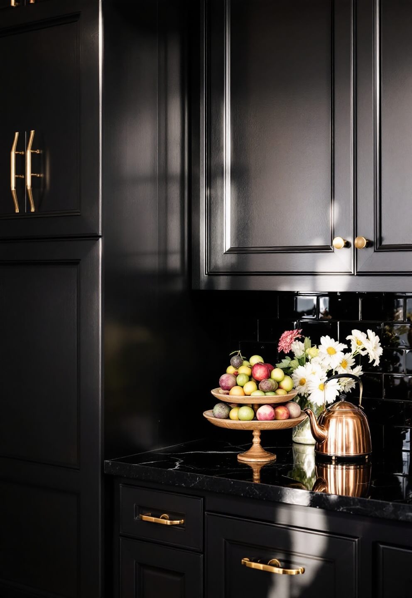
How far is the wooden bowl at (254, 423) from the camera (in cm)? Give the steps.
Edges: (204, 417), (306, 419)
Physical size ≈ 29.0 cm
Size in the image = √((306 - 204)² + (419 - 417)²) = 102 px
Focal length ≈ 720 px
Depth = focal length · physical size / size in the image = 720 · 29.0 / 102 = 204.7 cm
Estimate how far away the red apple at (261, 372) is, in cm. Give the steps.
Edges: (251, 370), (271, 370)
Physical size ≈ 5.9 cm
Size in the image = 271 - 251 = 20 px
Depth = focal length · physical size / size in the image = 720 · 5.9 / 20 = 212.4 cm
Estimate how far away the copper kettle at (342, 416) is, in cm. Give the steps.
Edges: (338, 374), (338, 458)
Physical size ≈ 24.5 cm
Size in the image = 458 - 374 = 84 px
Depth = focal length · physical size / size in the image = 720 · 24.5 / 84 = 210.0 cm
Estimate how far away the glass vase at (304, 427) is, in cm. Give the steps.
Edges: (308, 398), (297, 444)
Physical size ≈ 15.5 cm
Size in the image = √((308 - 297)² + (444 - 398)²) = 47 px
Depth = focal length · physical size / size in the image = 720 · 15.5 / 47 = 237.4 cm
